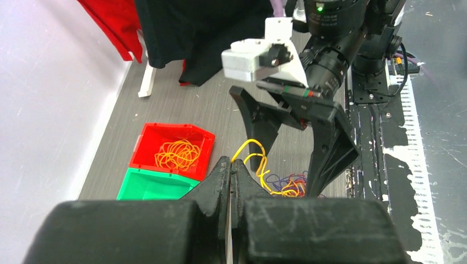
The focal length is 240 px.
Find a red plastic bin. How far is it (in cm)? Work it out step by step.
Pixel: (159, 133)
Edges: (137, 141), (210, 155)
Span in the image = sqrt((210 - 137)^2 + (155 - 141)^2) = 74 px
Actual span ≈ 18.9 cm
Depth = focal length * actual span / span in the image = 240 * 18.9 / 74 = 61.3 cm
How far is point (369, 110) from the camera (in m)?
0.525
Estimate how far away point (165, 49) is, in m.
0.573
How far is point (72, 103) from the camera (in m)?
0.685
